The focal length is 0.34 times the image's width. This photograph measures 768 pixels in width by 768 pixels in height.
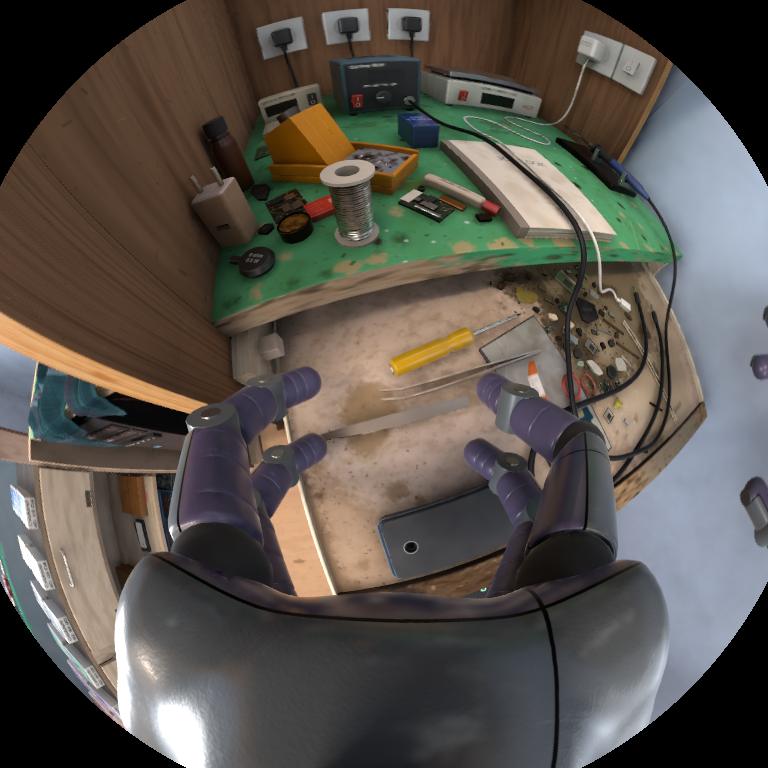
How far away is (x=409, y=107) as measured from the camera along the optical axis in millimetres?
223

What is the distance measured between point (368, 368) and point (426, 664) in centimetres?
19.2

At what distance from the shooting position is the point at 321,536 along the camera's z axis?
6.66 inches

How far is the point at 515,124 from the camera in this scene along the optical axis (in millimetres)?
225

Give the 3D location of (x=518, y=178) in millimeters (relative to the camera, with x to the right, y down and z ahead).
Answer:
(119, -182, 157)

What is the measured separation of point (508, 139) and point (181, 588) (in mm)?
441

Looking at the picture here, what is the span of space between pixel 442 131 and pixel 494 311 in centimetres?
24.5

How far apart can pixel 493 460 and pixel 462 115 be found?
46.4cm

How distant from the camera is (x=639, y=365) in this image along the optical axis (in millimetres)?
194

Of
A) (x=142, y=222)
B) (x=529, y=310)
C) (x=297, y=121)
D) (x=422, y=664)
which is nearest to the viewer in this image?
(x=422, y=664)

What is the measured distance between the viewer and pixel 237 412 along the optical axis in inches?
3.51

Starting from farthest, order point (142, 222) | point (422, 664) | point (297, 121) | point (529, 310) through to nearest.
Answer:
point (529, 310) → point (297, 121) → point (142, 222) → point (422, 664)

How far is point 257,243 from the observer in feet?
0.51

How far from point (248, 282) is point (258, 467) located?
11.6 cm

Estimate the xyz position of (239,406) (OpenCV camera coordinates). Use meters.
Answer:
(-0.057, 0.009, 0.092)

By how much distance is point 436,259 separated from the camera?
14.8 centimetres

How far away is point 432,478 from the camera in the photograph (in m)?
0.18

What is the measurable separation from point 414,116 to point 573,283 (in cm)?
25.1

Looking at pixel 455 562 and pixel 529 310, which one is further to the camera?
pixel 529 310

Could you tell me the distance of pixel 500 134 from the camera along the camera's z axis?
0.21 metres

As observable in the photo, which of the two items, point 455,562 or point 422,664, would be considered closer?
point 422,664

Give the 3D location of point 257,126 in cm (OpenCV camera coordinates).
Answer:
(-21.9, -44.6, 25.2)
